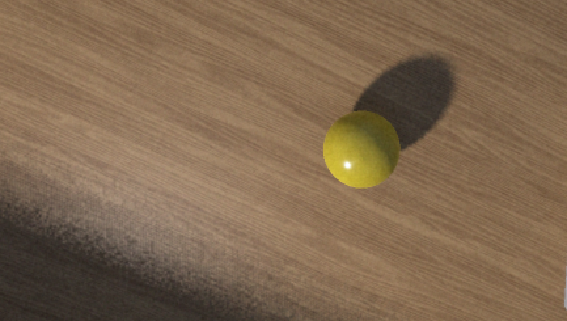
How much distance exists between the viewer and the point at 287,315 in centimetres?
49.4

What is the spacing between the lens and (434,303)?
0.471m

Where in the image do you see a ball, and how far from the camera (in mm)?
(362,150), 391 mm

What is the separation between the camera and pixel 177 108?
0.462 metres

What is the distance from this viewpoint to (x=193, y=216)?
19.04 inches

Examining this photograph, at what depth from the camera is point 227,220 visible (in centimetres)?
48.0

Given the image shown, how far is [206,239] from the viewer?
48.7 cm

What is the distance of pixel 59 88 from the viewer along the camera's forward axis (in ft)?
1.552
